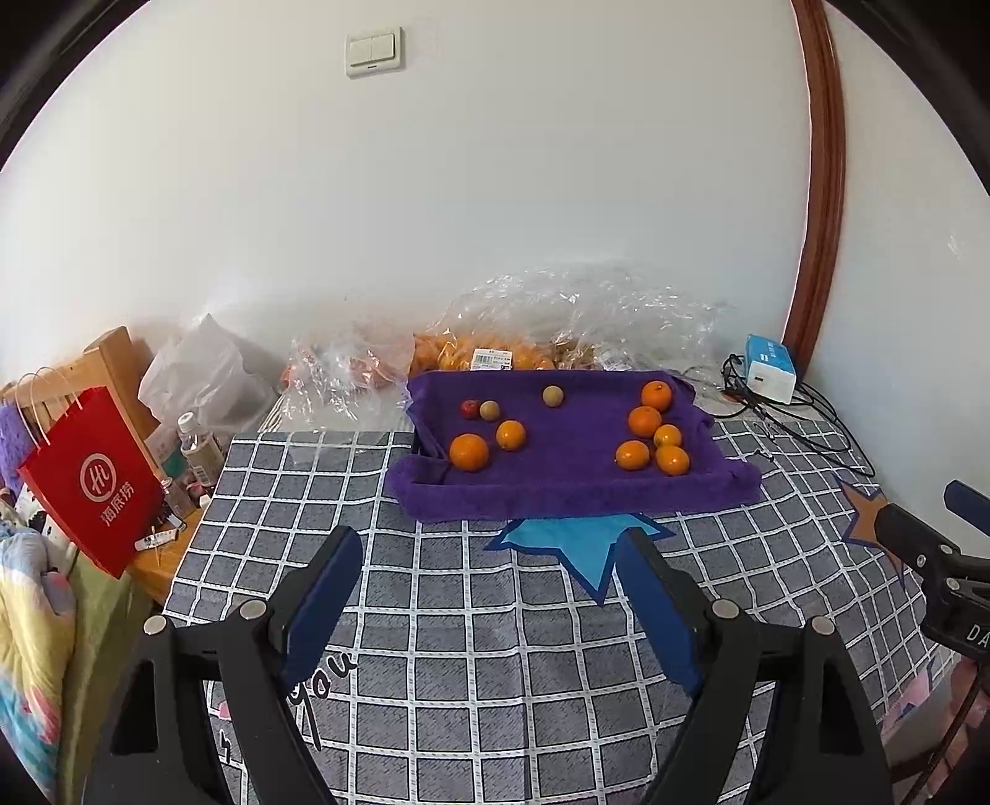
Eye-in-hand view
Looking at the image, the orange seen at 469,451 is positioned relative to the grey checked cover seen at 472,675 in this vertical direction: up.
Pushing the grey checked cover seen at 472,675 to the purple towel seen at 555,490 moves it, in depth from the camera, farther
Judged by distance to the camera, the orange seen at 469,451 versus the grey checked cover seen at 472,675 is farther.
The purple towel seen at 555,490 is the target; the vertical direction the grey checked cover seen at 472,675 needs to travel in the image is up.
